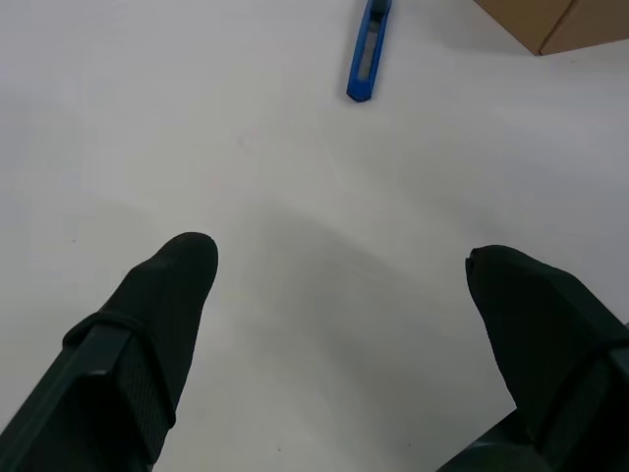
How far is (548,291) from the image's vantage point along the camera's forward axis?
0.07 metres

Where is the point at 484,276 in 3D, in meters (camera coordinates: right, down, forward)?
(0.041, 0.009, 0.093)

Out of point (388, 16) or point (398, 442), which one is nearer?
point (398, 442)

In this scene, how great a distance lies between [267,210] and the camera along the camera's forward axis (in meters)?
0.15

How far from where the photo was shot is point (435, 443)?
0.377ft

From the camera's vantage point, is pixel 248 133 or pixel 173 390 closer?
pixel 173 390

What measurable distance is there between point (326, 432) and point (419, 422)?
2.8 cm

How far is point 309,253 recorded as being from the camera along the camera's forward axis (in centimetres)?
14.6

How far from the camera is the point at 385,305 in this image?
0.14m

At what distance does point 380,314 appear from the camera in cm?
13.5

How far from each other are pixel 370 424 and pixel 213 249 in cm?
7.2

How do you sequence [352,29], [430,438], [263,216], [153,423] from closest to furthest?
[153,423] → [430,438] → [263,216] → [352,29]

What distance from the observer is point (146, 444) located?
6.3 cm

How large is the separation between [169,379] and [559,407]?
0.223 feet

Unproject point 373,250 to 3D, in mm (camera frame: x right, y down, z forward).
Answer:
(23, 5, 149)

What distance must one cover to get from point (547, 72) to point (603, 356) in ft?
0.69

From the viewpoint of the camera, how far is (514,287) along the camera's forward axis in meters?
0.08

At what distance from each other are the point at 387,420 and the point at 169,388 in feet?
0.25

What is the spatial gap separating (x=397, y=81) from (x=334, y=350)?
0.14 m

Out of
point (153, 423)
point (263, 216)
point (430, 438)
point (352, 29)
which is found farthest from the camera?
point (352, 29)

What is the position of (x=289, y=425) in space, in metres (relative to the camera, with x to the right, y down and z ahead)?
(-0.007, 0.056, 0.116)

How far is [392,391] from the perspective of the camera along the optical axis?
122 mm

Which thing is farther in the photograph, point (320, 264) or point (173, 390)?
point (320, 264)
